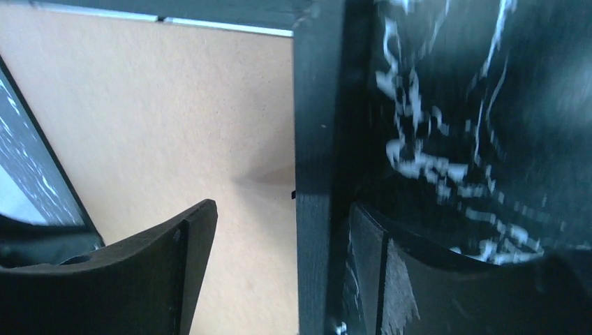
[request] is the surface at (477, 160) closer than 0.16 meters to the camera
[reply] Yes
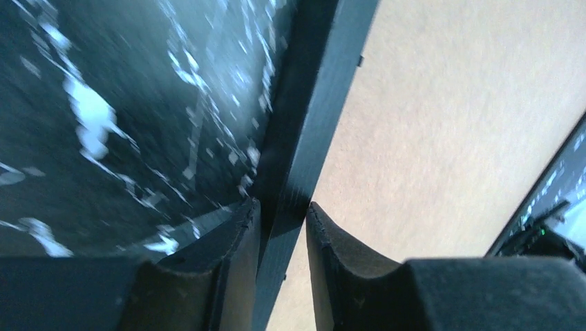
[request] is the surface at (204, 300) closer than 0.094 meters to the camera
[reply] Yes
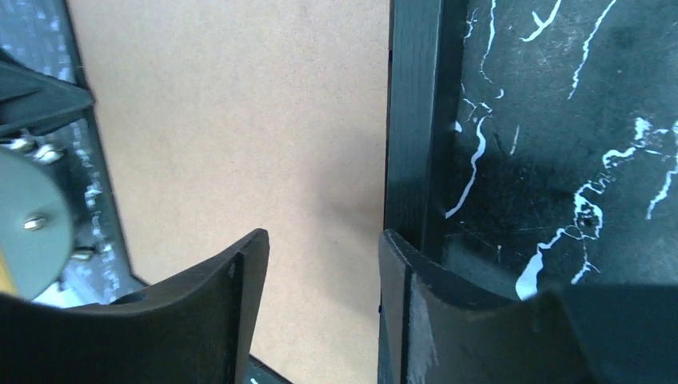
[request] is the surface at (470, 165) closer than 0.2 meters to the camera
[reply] Yes
